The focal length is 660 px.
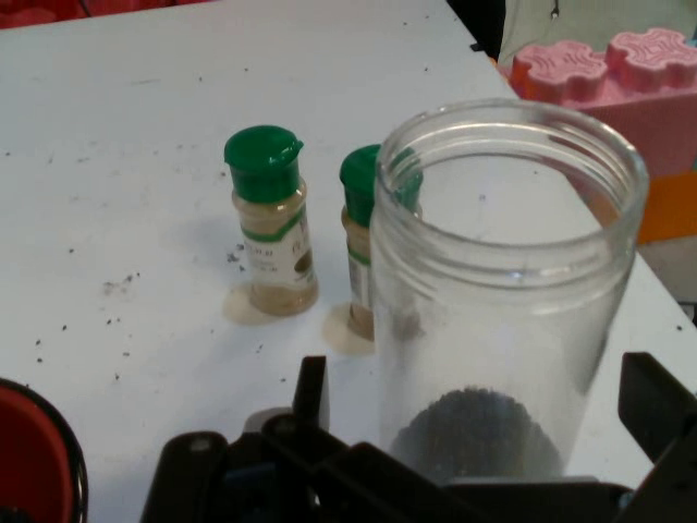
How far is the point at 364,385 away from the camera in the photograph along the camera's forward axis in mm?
334

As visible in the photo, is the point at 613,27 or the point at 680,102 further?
the point at 613,27

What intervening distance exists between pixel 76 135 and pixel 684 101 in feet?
2.874

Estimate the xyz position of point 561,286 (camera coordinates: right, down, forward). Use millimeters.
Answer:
(45, 5, 141)

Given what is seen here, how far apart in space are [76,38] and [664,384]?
2.192 ft

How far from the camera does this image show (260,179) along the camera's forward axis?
12.24 inches

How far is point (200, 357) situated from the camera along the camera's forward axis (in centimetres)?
35.4

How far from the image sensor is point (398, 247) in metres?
0.153

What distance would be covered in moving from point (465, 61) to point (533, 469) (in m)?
0.452

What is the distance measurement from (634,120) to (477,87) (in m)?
0.573

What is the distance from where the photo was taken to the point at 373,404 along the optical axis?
32.5cm

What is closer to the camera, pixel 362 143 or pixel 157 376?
pixel 157 376

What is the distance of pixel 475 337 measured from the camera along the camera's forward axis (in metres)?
0.154

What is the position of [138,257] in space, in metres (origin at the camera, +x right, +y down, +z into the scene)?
(-0.132, -0.002, 0.417)

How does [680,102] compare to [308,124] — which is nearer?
[308,124]

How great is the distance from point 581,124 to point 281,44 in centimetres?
50.1

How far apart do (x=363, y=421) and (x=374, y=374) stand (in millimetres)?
28

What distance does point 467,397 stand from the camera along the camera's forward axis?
0.170 m

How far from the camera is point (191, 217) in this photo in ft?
1.457

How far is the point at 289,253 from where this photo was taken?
34.3 cm

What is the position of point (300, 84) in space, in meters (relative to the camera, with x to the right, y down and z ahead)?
(-0.042, -0.152, 0.569)

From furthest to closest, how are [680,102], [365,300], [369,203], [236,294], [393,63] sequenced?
[680,102], [393,63], [236,294], [365,300], [369,203]

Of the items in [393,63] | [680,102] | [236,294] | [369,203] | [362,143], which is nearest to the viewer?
[369,203]
